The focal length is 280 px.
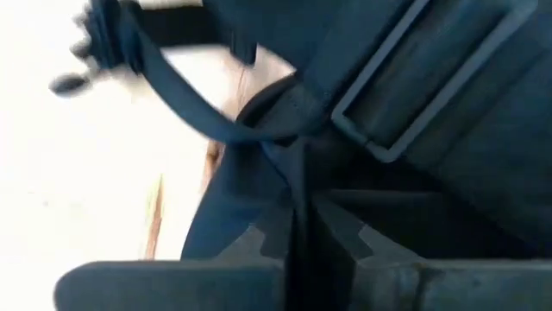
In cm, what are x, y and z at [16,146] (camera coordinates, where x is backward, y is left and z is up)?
(-13.4, 12.5, 0.5)

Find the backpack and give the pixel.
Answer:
[297, 176]

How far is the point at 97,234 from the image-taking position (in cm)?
15.3

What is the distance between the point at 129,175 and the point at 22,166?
48 mm

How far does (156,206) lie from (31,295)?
0.074 m

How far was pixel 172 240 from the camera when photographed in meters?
0.168

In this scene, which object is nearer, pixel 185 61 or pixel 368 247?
pixel 368 247

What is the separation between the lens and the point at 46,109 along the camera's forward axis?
0.448 ft

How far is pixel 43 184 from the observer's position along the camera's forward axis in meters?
0.140

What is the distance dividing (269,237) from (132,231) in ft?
0.408

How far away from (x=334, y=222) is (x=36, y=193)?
0.151 meters

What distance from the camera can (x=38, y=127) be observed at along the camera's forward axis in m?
0.136

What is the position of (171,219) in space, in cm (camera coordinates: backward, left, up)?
(-16.6, 6.2, -3.8)

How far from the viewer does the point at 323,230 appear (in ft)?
0.251

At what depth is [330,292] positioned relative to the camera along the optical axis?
0.073 meters

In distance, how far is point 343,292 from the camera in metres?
0.064

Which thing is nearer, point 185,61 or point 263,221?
point 263,221

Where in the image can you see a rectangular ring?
(405, 112)
